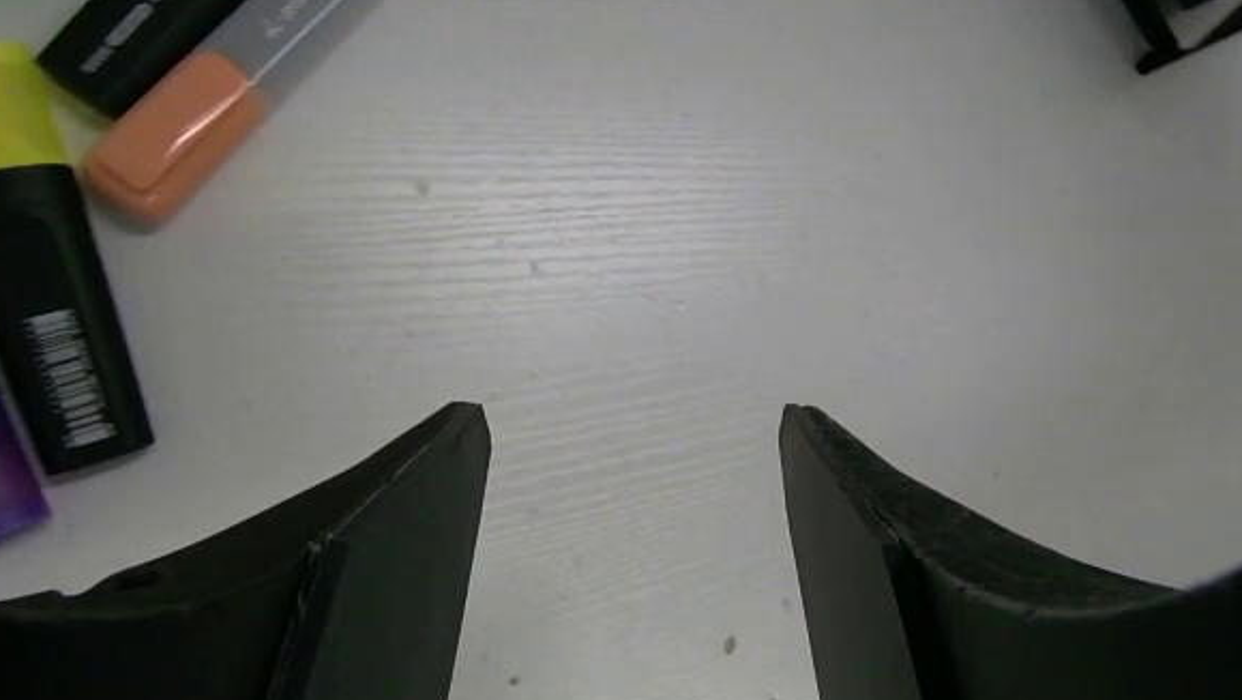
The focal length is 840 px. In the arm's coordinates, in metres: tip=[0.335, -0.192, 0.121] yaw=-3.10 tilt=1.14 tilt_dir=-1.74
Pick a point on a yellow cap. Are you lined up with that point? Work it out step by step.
Yellow cap: pixel (11, 123)
Where the gripper would land if it went straight down: (496, 455)
Error right in the picture ≈ -0.124 m
Error up in the picture ≈ 0.076 m
Picture right, in the arm's axes = (cos(yaw), sin(yaw)) = (cos(-3.10), sin(-3.10)) = (-0.999, -0.042)
Picture up, in the arm's axes = (-sin(yaw), cos(yaw)) = (0.042, -0.999)
Move = error right × picture right + error up × picture up = -0.124 × (-0.999, -0.042) + 0.076 × (0.042, -0.999) = (0.127, -0.071) m
Goal = tip + move = (0.335, -0.192) + (0.127, -0.071) = (0.462, -0.263) m
Distance to move = √(0.127² + (-0.071)²) = 0.145 m
Lined up (within 0.02 m)? 0.145 ≥ 0.02, so no
